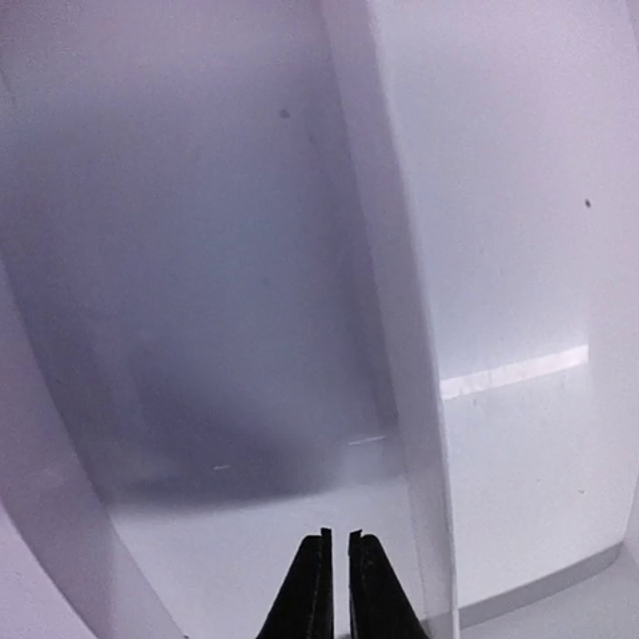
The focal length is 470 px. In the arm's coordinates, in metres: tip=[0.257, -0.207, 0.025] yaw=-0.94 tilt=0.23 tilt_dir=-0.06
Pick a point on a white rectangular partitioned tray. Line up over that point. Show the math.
White rectangular partitioned tray: pixel (269, 272)
Where the gripper would land: (329, 505)
Offset right in the picture: about -0.011 m
Offset up in the picture: about 0.058 m
Picture right, in the arm's axes = (cos(yaw), sin(yaw)) = (cos(-0.94), sin(-0.94)) = (0.590, -0.808)
Picture up, in the arm's axes = (-sin(yaw), cos(yaw)) = (0.808, 0.590)
Move = offset right * picture right + offset up * picture up = -0.011 * (0.590, -0.808) + 0.058 * (0.808, 0.590) = (0.040, 0.043) m
Goal = tip + move = (0.257, -0.207) + (0.040, 0.043) = (0.297, -0.164) m
Length of the move = sqrt(0.040^2 + 0.043^2) = 0.059 m
Lined up before the move (within 0.02 m)? 0.059 >= 0.02, so no
